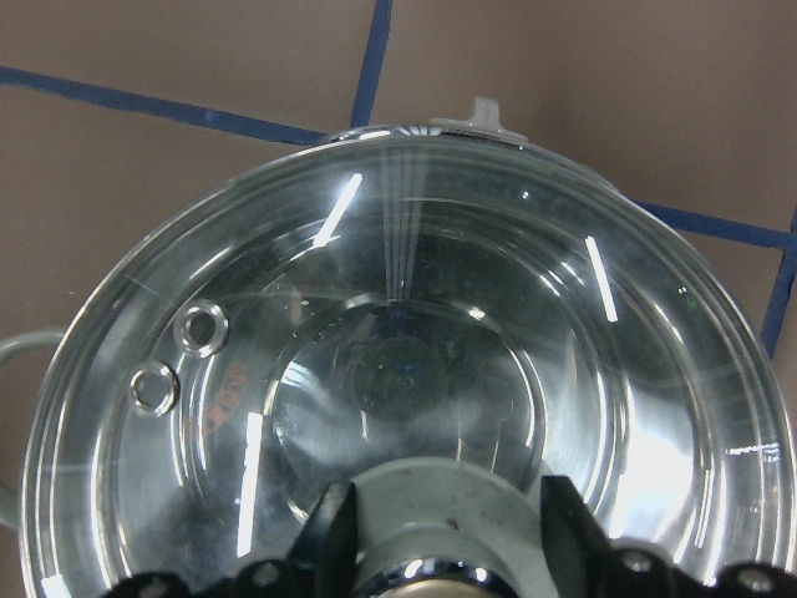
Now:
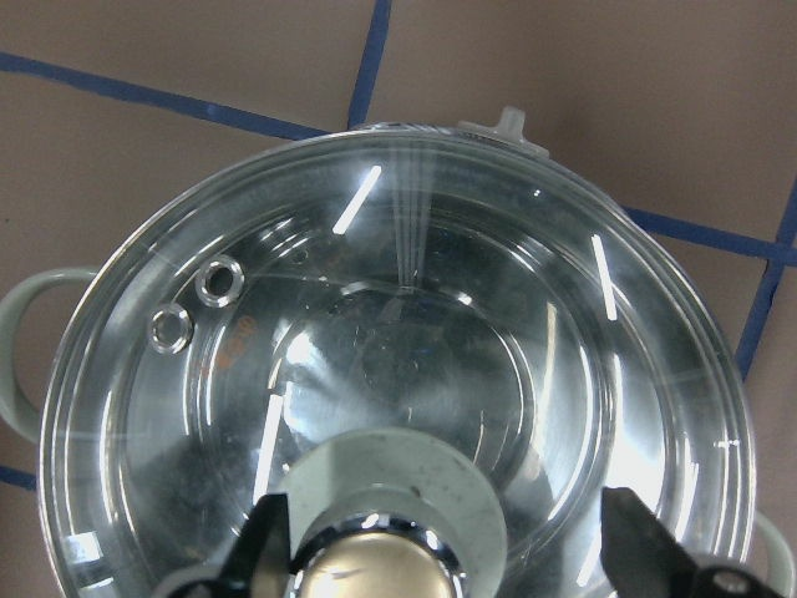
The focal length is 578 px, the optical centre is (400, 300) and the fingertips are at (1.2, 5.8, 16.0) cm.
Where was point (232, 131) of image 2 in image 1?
[232, 138]
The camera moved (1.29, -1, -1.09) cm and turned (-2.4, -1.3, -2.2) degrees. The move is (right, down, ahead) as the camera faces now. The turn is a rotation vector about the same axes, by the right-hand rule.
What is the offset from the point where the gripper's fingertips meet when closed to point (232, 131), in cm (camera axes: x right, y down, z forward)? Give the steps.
Match in image 1: (232, 138)
Lens distortion: small
Corrected for the turn = (232, 138) rotated by (2.4, 1.3, 2.2) degrees = (251, 107)
Disparity in y = 107 - 131 = -24 px
Pixels from centre = 107 - 300 = -193 px
Depth = (focal length * move down - pixels from centre * move ahead) / disparity = (578 * (-1) - (-193) * (-1.09)) / (-24) = (-578 - 210.37) / (-24) = -788.37 / (-24) = 32.8 cm
Right of the camera = (x - centre x) * depth / focal length = (232 - 400) * 32.8 / 578 = -9.5 cm
Down from the camera = (y - centre y) * depth / focal length = (131 - 300) * 32.8 / 578 = -9.6 cm
From the fingertips = (right, down, depth) - fingertips = (-9.5, -9.6, 32.8) - (1.2, 5.8, 16.0) = (-10.7, -15.4, 16.8) cm
Between the fingers? no
